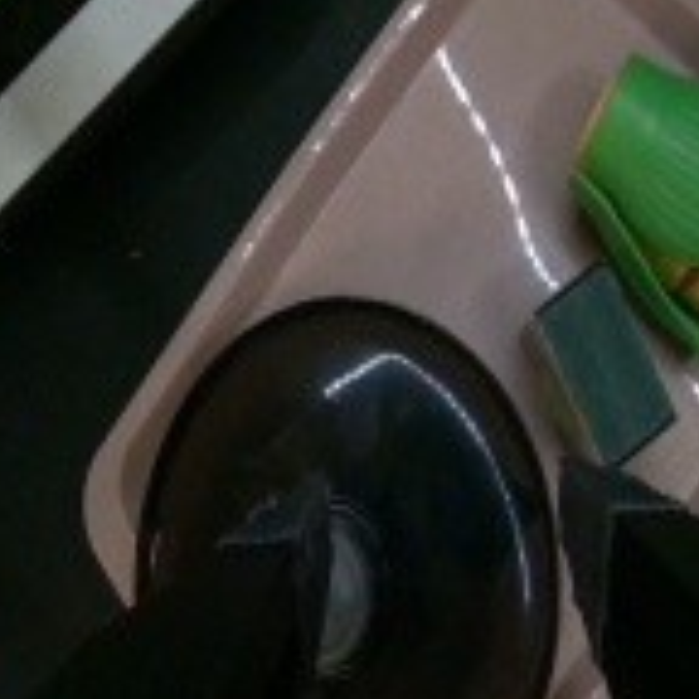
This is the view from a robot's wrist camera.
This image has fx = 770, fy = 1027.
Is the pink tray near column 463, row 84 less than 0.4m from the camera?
yes
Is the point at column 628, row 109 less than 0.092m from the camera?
no
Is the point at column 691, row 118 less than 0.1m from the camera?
no
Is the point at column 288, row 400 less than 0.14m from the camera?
no
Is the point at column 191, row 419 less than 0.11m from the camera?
no
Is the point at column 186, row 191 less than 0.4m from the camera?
yes
